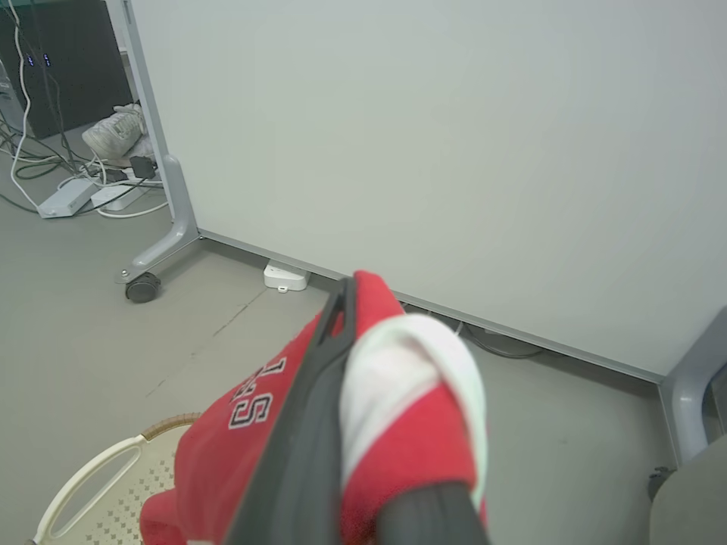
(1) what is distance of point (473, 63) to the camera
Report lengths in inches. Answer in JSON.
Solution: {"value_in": 16.6}
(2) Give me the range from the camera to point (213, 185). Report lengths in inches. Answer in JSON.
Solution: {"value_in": 28.1}
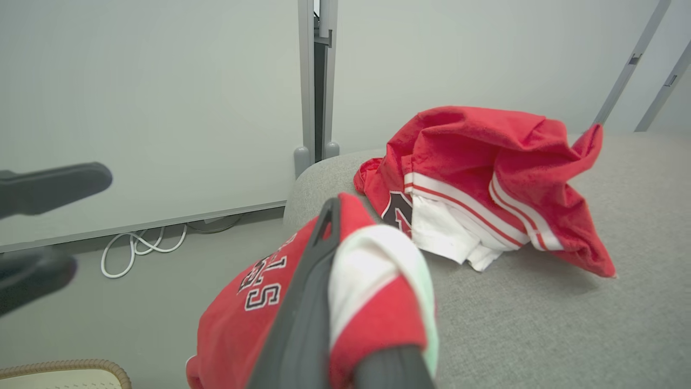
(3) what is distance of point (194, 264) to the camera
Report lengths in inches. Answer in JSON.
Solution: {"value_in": 25.3}
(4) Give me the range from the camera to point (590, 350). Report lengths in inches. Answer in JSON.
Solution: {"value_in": 6.6}
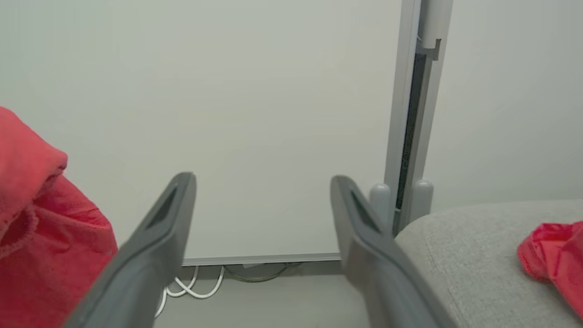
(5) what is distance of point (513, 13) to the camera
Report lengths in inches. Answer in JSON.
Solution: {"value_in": 21.3}
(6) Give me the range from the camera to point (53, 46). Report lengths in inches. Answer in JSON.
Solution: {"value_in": 20.1}
